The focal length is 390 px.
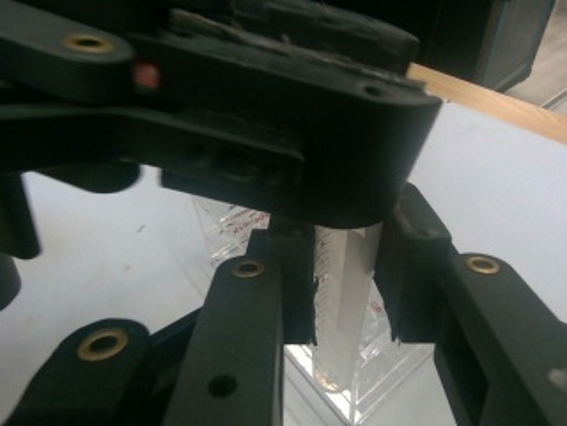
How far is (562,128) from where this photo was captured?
0.421 meters

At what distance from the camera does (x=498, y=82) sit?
1.644 meters

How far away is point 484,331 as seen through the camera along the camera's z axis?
0.186 ft

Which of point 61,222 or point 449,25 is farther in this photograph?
point 449,25

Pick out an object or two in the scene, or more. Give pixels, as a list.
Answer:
- clear tube (344,293)

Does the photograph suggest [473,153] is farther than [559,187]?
Yes

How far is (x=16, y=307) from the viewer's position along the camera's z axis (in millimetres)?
277

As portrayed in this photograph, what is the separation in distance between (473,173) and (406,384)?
21.7 cm

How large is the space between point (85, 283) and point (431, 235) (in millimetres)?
278

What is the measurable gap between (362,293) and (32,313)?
262 millimetres

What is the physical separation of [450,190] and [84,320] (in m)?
0.301

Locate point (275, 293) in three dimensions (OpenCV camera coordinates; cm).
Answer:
(-0.1, 1.4, 6.7)

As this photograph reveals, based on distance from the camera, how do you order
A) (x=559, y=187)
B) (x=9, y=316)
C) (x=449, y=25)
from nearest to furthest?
(x=9, y=316) → (x=559, y=187) → (x=449, y=25)

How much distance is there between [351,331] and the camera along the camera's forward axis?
0.103m

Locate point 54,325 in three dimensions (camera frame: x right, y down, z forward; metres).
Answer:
(-0.149, 0.074, 0.264)

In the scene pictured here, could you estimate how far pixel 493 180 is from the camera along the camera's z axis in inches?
13.24

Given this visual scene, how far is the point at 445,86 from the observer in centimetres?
51.7

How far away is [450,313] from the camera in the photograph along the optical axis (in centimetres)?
7.4
